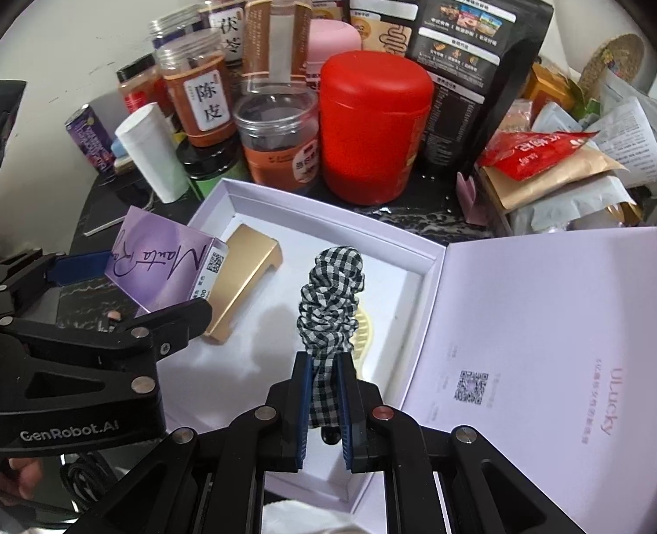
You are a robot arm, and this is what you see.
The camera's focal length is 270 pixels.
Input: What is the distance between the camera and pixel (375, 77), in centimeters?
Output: 17.3 centimeters.
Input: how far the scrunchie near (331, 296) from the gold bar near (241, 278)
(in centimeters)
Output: 11.9 centimeters.
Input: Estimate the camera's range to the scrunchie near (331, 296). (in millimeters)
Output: 123 millimeters.
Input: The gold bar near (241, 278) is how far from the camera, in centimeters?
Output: 21.7 centimeters.
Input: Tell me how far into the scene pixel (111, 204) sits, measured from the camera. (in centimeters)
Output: 31.6 centimeters.
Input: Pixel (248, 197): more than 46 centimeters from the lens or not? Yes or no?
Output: No.
